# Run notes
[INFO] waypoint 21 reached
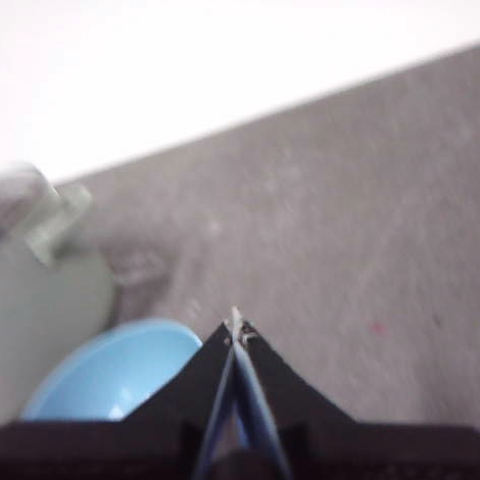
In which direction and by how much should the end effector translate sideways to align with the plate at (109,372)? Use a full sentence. The TCP must translate sideways to align with the plate at (109,372), by 8.5cm left.
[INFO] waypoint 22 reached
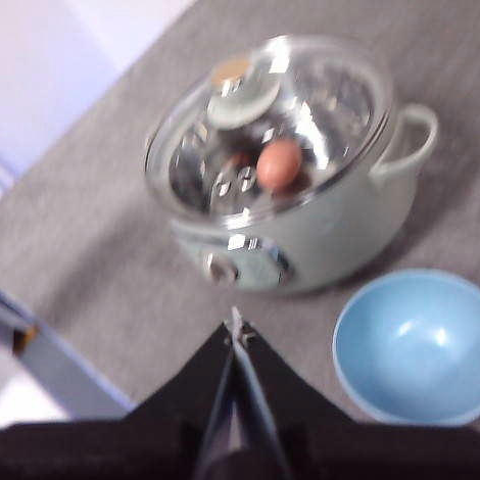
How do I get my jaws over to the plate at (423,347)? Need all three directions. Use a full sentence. The displacement from the fingertips to the plate at (423,347) in the end-effector frame is 15.1cm right, 13.9cm down and 19.9cm forward.
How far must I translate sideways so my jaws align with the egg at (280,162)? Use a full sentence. The side-to-side move that centers the gripper on the egg at (280,162) is 4.5cm right.
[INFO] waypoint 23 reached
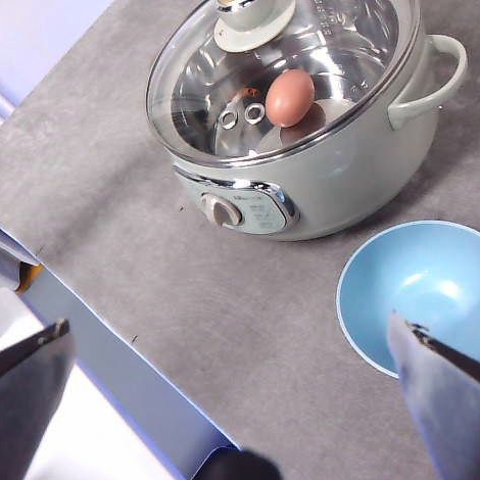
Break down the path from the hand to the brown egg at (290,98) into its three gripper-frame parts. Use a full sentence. Along the gripper's own axes, the brown egg at (290,98) is offset from the fingertips by 5.1cm right, 4.4cm up and 32.5cm forward.
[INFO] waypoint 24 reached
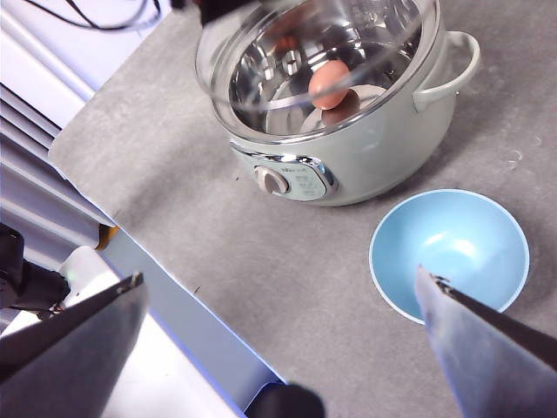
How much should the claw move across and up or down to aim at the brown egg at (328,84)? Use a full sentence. The sideways and vertical offset from the gripper's axis to the brown egg at (328,84) is 4.7cm right and 4.3cm up.
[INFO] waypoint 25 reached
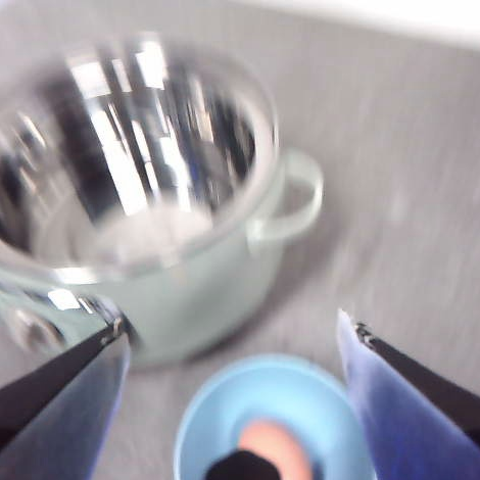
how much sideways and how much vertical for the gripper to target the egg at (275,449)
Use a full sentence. Before approaching the egg at (275,449), the arm must first move 2.5cm right and 15.8cm down.
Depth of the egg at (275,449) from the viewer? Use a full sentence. The z-distance from the camera to the egg at (275,449) is 29.6cm.
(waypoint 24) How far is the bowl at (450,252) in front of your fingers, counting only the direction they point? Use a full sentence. Projected onto the approach axis, the distance from the fingertips to the bowl at (450,252) comes to 20.8cm.
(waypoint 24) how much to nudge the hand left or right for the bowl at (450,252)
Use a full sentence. Measured left/right from the fingertips, the bowl at (450,252) sits 15.2cm right.
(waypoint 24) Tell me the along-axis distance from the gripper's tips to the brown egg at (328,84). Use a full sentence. Along where the gripper points, the separation between its tips and the brown egg at (328,84) is 32.2cm.
